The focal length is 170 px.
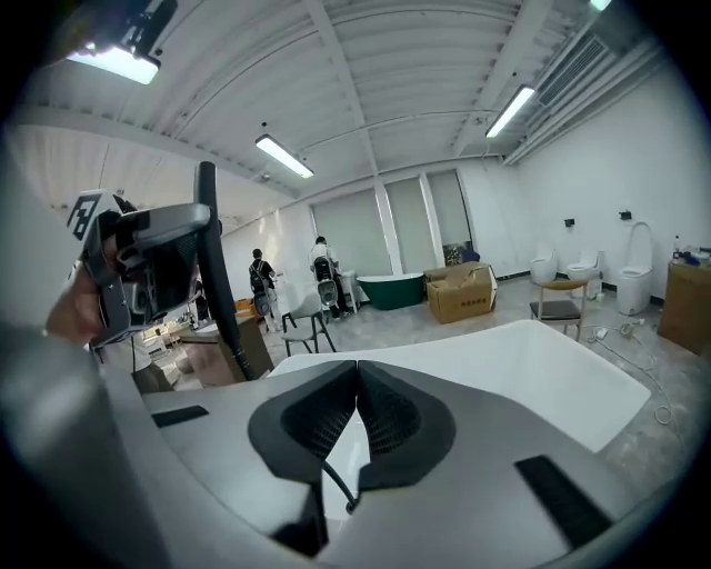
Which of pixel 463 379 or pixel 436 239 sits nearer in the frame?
pixel 463 379

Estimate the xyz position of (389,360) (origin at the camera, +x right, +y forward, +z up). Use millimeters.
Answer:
(198, 836, -443)

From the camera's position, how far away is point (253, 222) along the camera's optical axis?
14.797 feet

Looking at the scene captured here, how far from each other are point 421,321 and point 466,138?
326.4cm

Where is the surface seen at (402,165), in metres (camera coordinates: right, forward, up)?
(1.051, 3.062, 2.348)

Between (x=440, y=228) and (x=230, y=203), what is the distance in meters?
4.88

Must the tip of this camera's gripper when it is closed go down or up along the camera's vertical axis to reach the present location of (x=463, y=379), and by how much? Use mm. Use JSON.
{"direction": "down", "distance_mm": 495}

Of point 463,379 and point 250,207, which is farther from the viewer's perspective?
point 250,207

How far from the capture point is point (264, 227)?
174.14 inches

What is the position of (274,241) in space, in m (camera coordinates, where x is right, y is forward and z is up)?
(-2.143, 4.396, 0.998)

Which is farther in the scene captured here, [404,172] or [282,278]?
[282,278]

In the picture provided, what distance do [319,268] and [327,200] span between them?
6.647 ft

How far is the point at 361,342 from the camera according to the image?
2.23m

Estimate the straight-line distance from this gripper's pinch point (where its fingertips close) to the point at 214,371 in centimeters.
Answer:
188.4

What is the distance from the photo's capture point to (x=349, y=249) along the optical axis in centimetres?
402.4

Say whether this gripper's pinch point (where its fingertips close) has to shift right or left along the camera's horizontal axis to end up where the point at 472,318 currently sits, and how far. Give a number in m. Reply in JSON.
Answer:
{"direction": "right", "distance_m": 1.667}

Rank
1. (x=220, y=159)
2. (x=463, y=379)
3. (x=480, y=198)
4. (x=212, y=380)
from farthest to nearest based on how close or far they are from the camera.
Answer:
(x=480, y=198)
(x=220, y=159)
(x=212, y=380)
(x=463, y=379)

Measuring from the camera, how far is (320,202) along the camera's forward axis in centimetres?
402.5

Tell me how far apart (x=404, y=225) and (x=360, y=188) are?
1337 millimetres

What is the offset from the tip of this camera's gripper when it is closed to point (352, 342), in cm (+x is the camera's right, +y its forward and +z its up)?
(1.3, 218.2, -86.6)

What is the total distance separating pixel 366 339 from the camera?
7.540 ft

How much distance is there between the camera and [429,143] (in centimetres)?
260.3

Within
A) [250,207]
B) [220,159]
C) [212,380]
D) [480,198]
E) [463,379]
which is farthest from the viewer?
[250,207]

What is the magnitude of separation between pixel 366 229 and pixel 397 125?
2234 millimetres

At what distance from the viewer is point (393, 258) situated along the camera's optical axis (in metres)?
3.69

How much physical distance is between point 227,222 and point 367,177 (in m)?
3.93

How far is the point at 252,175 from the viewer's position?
95.39 inches
